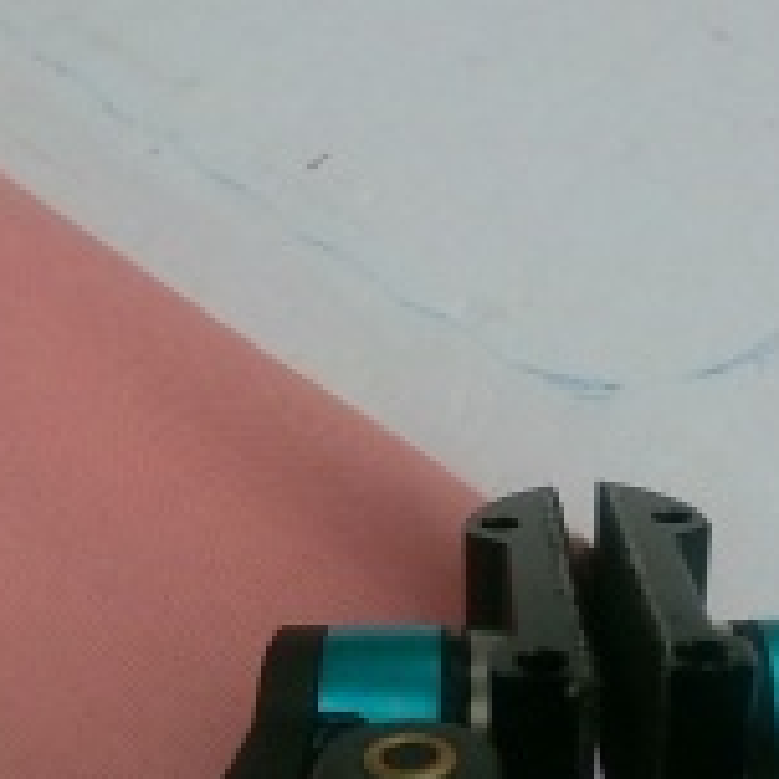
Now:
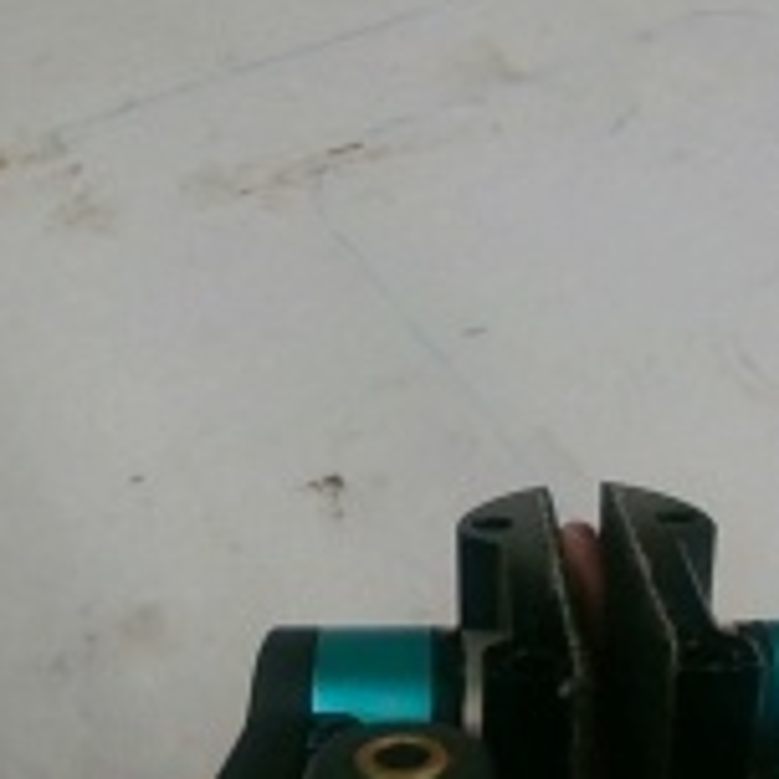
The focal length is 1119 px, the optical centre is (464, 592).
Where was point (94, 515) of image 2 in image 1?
out of view
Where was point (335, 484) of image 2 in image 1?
out of view
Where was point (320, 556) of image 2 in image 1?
out of view
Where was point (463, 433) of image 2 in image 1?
out of view
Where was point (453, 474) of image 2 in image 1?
out of view
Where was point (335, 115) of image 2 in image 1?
out of view
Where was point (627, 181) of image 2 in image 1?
out of view
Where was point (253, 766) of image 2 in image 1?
on the gripper
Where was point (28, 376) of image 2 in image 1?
out of view
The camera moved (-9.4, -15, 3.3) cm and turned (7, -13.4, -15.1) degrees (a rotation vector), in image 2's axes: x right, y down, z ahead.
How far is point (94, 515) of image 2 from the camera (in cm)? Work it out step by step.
Same point in image 1: out of view, so can't triangulate
Depth by eye ≈ 24.3 cm
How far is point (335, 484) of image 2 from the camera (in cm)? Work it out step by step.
Same point in image 1: out of view, so can't triangulate
Depth by eye ≈ 24.6 cm
